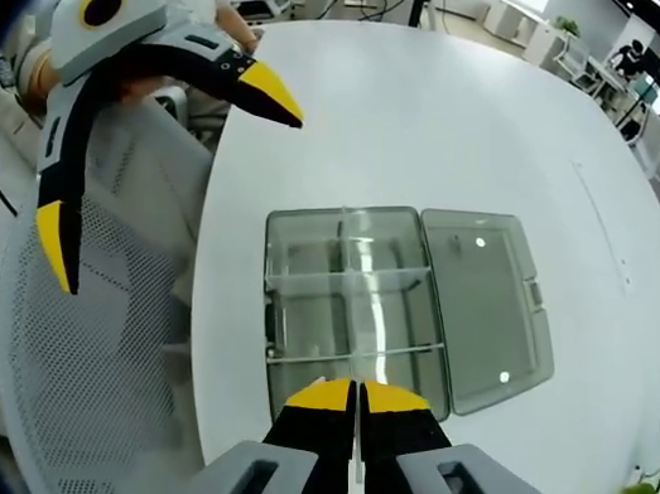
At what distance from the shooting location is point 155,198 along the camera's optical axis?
218mm

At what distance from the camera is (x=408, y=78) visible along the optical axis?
36.4 centimetres

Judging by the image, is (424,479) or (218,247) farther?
(218,247)

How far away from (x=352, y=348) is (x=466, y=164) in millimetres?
249

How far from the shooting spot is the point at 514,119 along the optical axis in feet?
1.125

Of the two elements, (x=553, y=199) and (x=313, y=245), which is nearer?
(x=313, y=245)

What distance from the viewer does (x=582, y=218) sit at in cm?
26.2

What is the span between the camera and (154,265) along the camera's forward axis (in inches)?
8.29

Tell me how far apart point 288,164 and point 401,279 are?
6.77 inches

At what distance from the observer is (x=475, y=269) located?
7.84 inches

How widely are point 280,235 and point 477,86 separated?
1.502 ft

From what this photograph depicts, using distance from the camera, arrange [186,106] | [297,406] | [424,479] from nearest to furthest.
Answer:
[424,479]
[297,406]
[186,106]

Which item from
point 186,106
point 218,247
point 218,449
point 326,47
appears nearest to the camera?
point 218,449

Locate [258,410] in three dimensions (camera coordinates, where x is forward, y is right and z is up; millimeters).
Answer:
(177, -60, -127)

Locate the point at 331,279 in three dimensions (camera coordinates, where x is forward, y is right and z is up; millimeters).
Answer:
(179, 1, -22)

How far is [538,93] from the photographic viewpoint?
413mm

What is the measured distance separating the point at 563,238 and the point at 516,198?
0.087 metres

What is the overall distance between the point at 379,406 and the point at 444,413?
10.2 cm

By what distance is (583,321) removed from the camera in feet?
0.653

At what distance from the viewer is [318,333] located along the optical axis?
203 millimetres

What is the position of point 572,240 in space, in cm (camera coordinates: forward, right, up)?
(24.5, 31.7, 1.5)

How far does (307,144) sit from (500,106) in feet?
1.168

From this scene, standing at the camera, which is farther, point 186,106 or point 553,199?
point 186,106
